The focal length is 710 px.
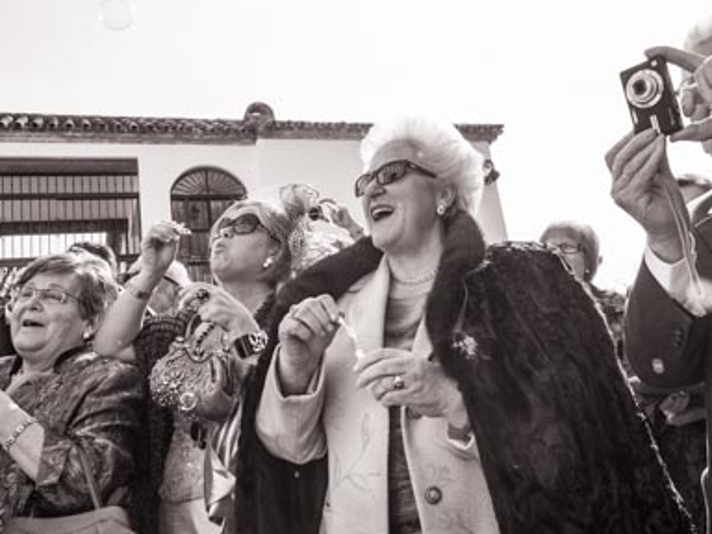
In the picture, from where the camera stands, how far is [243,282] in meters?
3.07

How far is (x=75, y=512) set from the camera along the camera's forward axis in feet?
8.35

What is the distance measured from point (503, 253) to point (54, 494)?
1.70 metres

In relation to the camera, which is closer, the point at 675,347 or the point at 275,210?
the point at 675,347

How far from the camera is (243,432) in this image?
86.7 inches

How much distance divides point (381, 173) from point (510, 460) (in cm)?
101

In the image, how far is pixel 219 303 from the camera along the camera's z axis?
2.46 metres

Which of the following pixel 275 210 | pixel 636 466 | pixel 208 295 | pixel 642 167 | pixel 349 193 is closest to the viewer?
pixel 642 167

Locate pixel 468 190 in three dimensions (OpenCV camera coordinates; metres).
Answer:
(0.40, -0.28, 2.50)

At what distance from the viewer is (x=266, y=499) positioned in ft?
7.11

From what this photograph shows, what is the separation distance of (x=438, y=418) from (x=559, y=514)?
0.39 m

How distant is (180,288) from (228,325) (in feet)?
3.94

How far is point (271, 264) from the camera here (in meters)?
3.08

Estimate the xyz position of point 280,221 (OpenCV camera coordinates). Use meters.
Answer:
(-0.33, -0.21, 3.15)

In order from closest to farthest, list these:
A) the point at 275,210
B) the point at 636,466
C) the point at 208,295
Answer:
the point at 636,466, the point at 208,295, the point at 275,210

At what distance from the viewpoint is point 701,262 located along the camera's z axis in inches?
72.1

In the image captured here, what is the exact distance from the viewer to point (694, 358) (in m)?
1.81

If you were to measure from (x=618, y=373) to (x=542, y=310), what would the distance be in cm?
28

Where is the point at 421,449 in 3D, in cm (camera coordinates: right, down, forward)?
(18, 49, 197)

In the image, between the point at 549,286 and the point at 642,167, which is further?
the point at 549,286

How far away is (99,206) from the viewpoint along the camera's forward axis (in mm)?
16236

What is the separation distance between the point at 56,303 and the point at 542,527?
2.13 m
